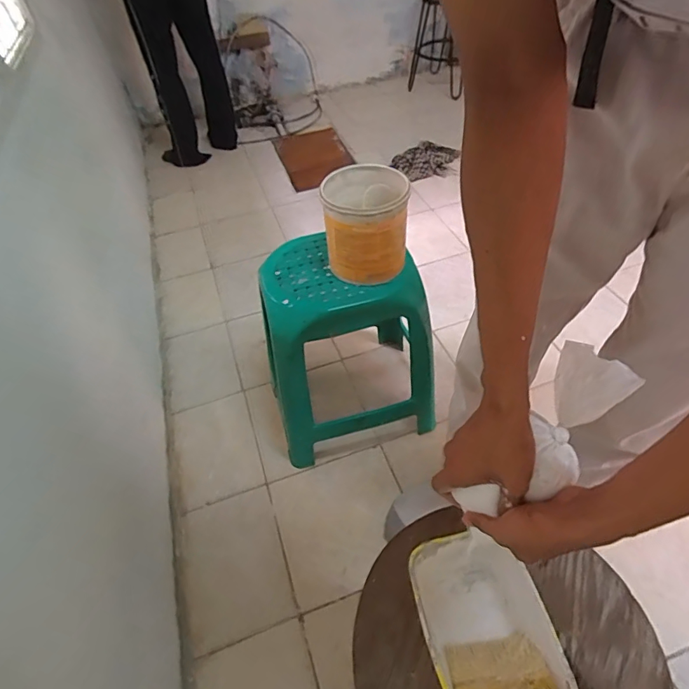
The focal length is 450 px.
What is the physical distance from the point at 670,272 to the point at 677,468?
11.96 inches

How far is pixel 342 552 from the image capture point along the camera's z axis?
1.01 metres

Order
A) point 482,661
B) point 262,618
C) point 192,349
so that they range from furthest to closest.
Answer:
1. point 192,349
2. point 262,618
3. point 482,661

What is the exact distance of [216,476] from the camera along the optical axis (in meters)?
1.18

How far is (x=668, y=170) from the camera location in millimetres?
427

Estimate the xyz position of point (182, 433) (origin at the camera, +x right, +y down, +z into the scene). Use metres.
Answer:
(-0.456, 0.249, 1.258)

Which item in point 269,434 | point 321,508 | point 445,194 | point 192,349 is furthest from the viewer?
point 445,194

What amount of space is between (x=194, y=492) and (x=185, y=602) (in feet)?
0.84

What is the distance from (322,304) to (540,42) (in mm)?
582

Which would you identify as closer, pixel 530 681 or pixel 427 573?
pixel 530 681

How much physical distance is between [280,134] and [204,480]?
6.612 feet

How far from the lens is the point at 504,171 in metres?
0.35

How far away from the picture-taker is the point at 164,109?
2.17 m

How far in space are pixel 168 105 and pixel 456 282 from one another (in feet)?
5.35

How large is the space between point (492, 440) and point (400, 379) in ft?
3.01

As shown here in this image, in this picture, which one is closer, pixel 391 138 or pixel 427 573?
pixel 427 573

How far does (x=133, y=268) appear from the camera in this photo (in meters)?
1.63

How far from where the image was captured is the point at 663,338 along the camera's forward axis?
54.8 centimetres

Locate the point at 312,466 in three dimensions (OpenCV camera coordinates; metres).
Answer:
(-0.082, 0.309, 1.139)

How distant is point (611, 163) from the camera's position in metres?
0.46

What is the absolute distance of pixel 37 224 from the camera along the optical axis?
1.01m

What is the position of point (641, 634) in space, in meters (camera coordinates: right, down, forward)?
(0.319, 0.311, 0.483)
